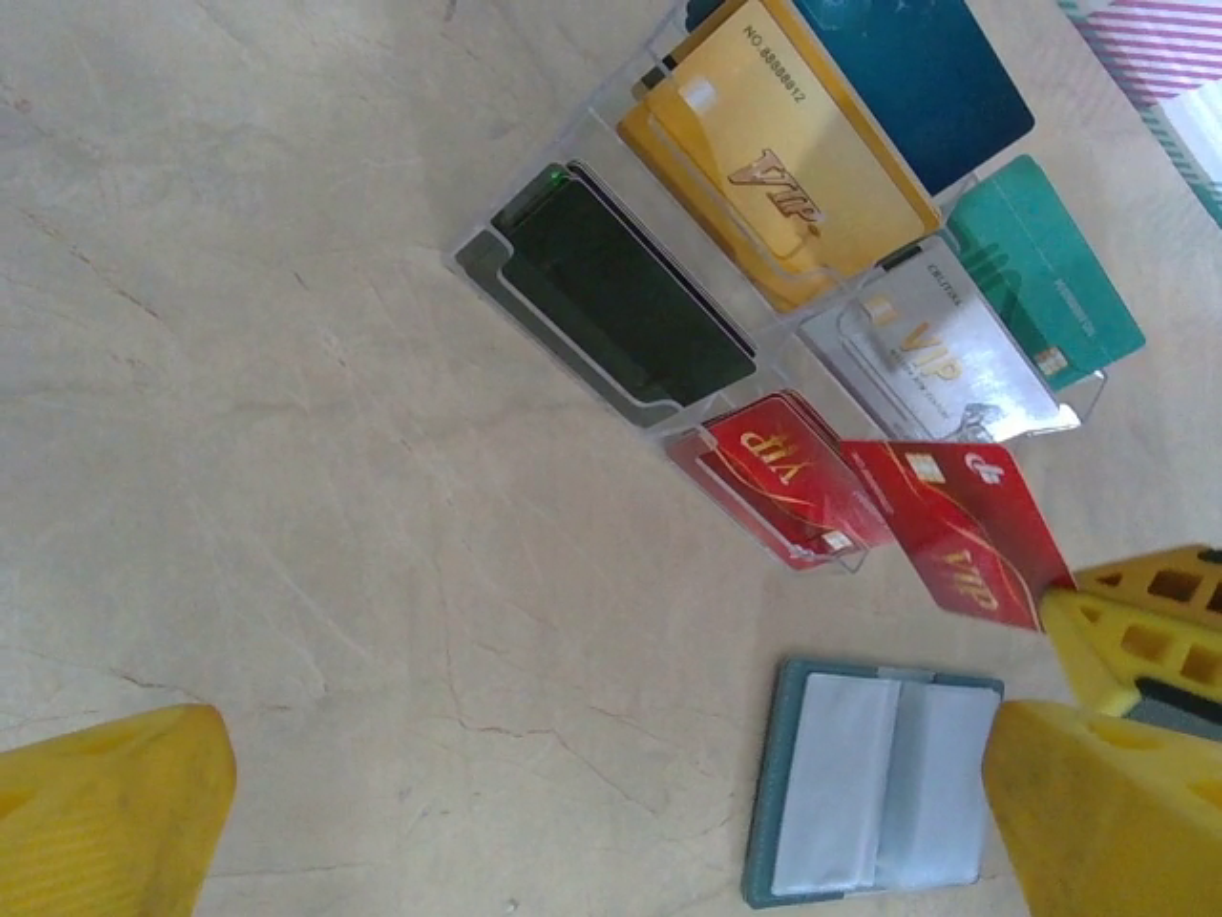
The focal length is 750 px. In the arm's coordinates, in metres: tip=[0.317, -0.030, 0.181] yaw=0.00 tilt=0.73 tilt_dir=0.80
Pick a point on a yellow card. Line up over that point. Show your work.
Yellow card: at (783, 161)
Where the gripper would land: (329, 598)
Offset right in the image: about 0.109 m
Offset up in the image: about 0.128 m
Image right, in the arm's axes = (cos(yaw), sin(yaw)) = (cos(0.00), sin(0.00)) = (1.000, 0.000)
Image up, in the arm's axes = (-sin(yaw), cos(yaw)) = (0.000, 1.000)
Move = offset right * image right + offset up * image up = 0.109 * (1.000, 0.000) + 0.128 * (0.000, 1.000) = (0.109, 0.128) m
Target = tip + move = (0.317, -0.030) + (0.109, 0.128) = (0.426, 0.098) m
Length of the move = sqrt(0.109^2 + 0.128^2) = 0.168 m
Lined up to begin with (within 0.02 m)? 0.168 >= 0.02, so no
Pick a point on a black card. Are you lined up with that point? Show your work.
Black card: at (621, 298)
Where the gripper would land: (329, 598)
Offset right in the image: about 0.079 m
Offset up in the image: about 0.093 m
Image right, in the arm's axes = (cos(yaw), sin(yaw)) = (cos(0.00), sin(0.00)) = (1.000, 0.000)
Image up, in the arm's axes = (-sin(yaw), cos(yaw)) = (0.000, 1.000)
Move = offset right * image right + offset up * image up = 0.079 * (1.000, 0.000) + 0.093 * (0.000, 1.000) = (0.079, 0.093) m
Target = tip + move = (0.317, -0.030) + (0.079, 0.093) = (0.396, 0.063) m
Length of the move = sqrt(0.079^2 + 0.093^2) = 0.122 m
Lined up (within 0.02 m)? 0.122 >= 0.02, so no
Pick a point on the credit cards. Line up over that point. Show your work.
Credit cards: at (802, 289)
Where the gripper would land: (329, 598)
Offset right in the image: about 0.136 m
Offset up in the image: about 0.098 m
Image right, in the arm's axes = (cos(yaw), sin(yaw)) = (cos(0.00), sin(0.00)) = (1.000, 0.000)
Image up, in the arm's axes = (-sin(yaw), cos(yaw)) = (0.000, 1.000)
Move = offset right * image right + offset up * image up = 0.136 * (1.000, 0.000) + 0.098 * (0.000, 1.000) = (0.136, 0.098) m
Target = tip + move = (0.317, -0.030) + (0.136, 0.098) = (0.453, 0.068) m
Length of the move = sqrt(0.136^2 + 0.098^2) = 0.168 m
Lined up to begin with (within 0.02 m)? 0.168 >= 0.02, so no
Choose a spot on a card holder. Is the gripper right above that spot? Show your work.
Card holder: at (869, 786)
Where the gripper would land: (329, 598)
Offset right in the image: about 0.232 m
Offset up in the image: about -0.102 m
Image right, in the arm's axes = (cos(yaw), sin(yaw)) = (cos(0.00), sin(0.00)) = (1.000, 0.000)
Image up, in the arm's axes = (-sin(yaw), cos(yaw)) = (0.000, 1.000)
Move = offset right * image right + offset up * image up = 0.232 * (1.000, 0.000) + (-0.102) * (0.000, 1.000) = (0.232, -0.102) m
Target = tip + move = (0.317, -0.030) + (0.232, -0.102) = (0.549, -0.132) m
Length of the move = sqrt(0.232^2 + (-0.102)^2) = 0.253 m
Lined up (within 0.02 m)? 0.253 >= 0.02, so no
